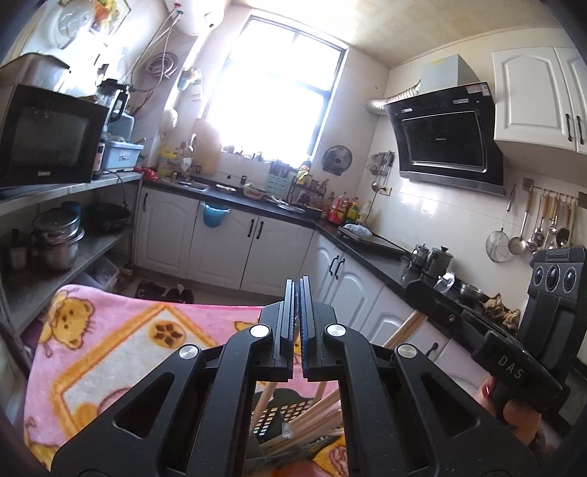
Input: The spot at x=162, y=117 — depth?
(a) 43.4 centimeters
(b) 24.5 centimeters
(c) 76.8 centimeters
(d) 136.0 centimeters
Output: (d)
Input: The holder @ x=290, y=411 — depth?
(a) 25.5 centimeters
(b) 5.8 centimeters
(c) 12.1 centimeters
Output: (a)
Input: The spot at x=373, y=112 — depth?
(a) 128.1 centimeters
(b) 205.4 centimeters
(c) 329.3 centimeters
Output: (b)
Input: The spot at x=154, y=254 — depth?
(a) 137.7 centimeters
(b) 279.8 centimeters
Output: (a)
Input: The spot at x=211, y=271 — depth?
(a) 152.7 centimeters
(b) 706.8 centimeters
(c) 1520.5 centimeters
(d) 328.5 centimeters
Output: (a)
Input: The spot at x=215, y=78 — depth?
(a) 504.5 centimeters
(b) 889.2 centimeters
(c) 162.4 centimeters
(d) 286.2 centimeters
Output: (c)
